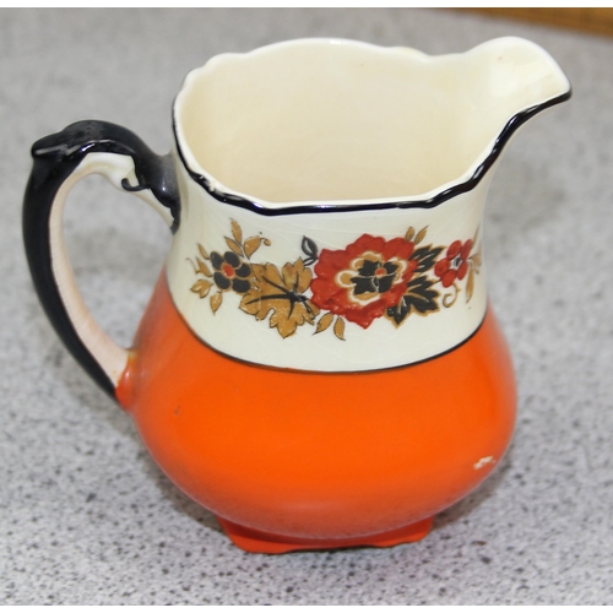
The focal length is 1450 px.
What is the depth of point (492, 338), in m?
0.37
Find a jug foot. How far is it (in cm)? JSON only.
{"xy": [298, 544], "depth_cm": 39.0}
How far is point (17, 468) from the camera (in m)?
0.42
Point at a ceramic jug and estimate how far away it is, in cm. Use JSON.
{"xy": [310, 285], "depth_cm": 33.5}
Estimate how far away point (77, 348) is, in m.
0.38
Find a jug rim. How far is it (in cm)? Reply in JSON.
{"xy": [367, 202], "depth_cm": 32.3}
